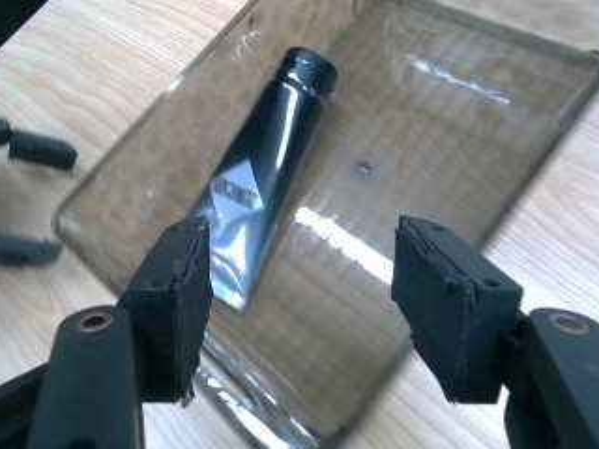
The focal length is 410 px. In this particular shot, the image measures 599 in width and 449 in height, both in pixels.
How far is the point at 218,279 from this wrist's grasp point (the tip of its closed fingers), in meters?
0.12

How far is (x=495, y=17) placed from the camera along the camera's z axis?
0.862 ft

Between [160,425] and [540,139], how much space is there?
25.5cm

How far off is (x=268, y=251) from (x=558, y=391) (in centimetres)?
18.2

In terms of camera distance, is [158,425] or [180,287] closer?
[180,287]

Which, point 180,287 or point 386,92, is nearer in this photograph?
point 180,287

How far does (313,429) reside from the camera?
0.20 m

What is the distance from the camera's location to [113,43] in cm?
32.9

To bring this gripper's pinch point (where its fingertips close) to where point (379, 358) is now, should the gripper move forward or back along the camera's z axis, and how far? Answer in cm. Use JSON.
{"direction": "forward", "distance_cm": 9.0}

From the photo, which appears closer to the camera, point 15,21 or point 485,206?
point 485,206

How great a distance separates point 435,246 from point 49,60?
1.261ft

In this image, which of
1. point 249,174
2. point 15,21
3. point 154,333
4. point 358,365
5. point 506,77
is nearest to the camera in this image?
point 154,333

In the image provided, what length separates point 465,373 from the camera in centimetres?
7.7

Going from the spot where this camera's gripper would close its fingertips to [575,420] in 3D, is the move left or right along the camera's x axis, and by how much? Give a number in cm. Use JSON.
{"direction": "right", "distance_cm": 3.5}

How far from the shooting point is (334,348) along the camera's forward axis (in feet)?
0.68

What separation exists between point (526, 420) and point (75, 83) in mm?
369

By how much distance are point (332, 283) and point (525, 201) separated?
0.11m

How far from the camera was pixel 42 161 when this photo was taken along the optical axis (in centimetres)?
26.6

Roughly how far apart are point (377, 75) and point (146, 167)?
0.509 feet

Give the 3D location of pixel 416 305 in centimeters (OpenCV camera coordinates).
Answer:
(2.6, 1.8, 9.2)

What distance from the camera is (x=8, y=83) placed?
0.34m

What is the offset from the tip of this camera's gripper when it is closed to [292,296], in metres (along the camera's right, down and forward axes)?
(-0.004, 0.031, 0.109)

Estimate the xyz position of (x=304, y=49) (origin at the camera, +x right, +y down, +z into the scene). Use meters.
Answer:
(0.002, -0.100, 0.233)

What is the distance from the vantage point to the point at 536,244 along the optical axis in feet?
0.69

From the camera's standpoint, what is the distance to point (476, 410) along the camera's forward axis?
18.7cm

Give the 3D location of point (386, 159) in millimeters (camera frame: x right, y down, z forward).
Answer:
(50, -38, 242)

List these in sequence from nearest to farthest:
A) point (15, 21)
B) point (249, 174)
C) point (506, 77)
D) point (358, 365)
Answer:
point (358, 365), point (249, 174), point (506, 77), point (15, 21)
